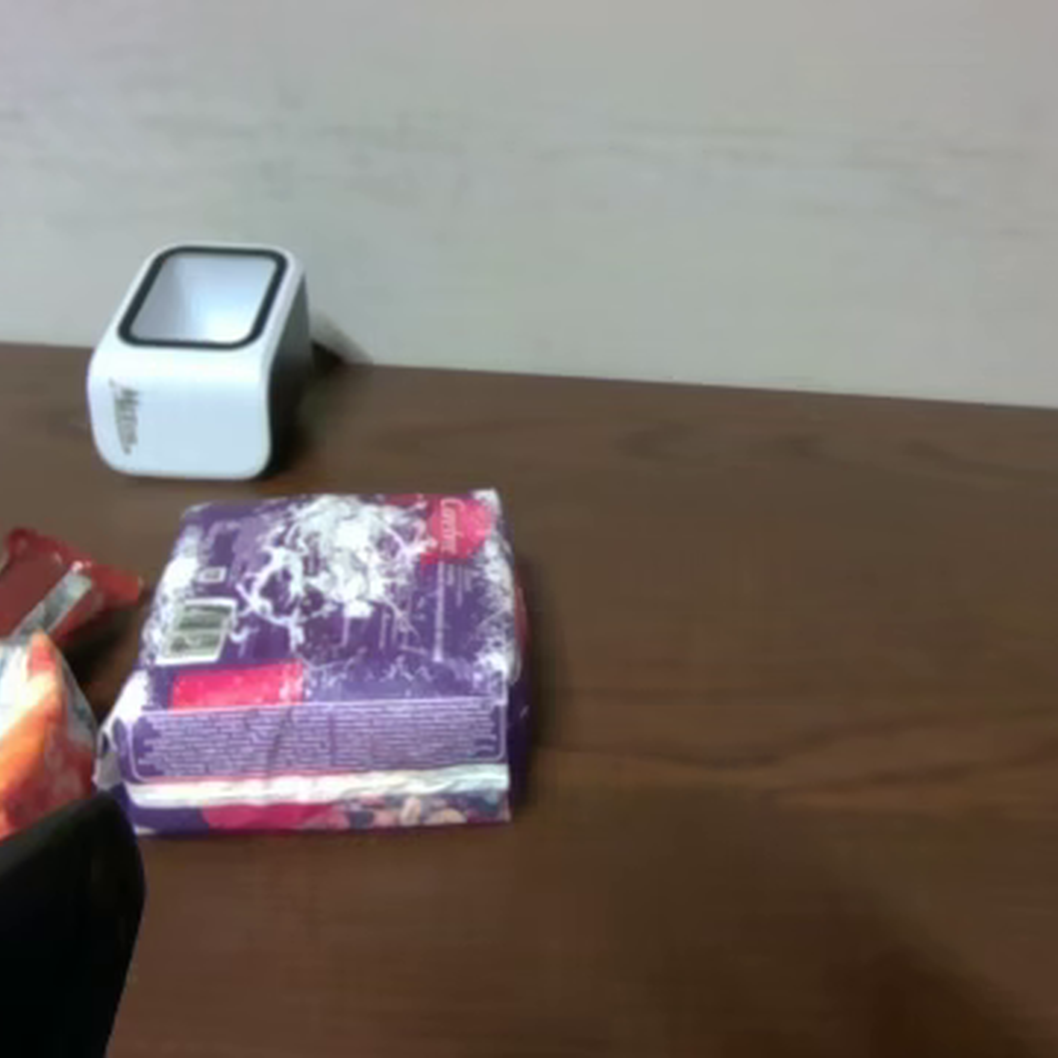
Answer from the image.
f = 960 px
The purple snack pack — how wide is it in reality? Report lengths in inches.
4.4 inches
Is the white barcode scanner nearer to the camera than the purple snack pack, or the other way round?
the purple snack pack
